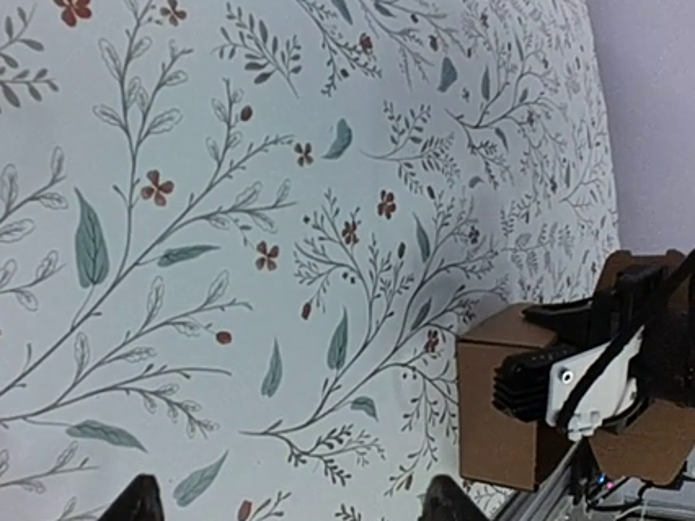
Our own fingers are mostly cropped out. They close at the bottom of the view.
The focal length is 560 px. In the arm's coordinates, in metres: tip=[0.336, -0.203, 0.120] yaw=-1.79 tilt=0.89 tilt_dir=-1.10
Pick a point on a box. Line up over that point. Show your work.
Box: pixel (504, 451)
Where the gripper would land: (59, 386)
Gap right in the picture ≈ 0.283 m
Gap up in the picture ≈ -0.085 m
Picture right, in the arm's axes = (cos(yaw), sin(yaw)) = (cos(-1.79), sin(-1.79)) = (-0.217, -0.976)
Picture up, in the arm's axes = (-sin(yaw), cos(yaw)) = (0.976, -0.217)
Move = gap right * picture right + gap up * picture up = 0.283 * (-0.217, -0.976) + (-0.085) * (0.976, -0.217) = (-0.144, -0.258) m
Target = tip + move = (0.336, -0.203) + (-0.144, -0.258) = (0.192, -0.461) m
Distance to move = sqrt((-0.144)^2 + (-0.258)^2) = 0.295 m
Lined up to begin with (within 0.02 m)? 0.295 >= 0.02, so no
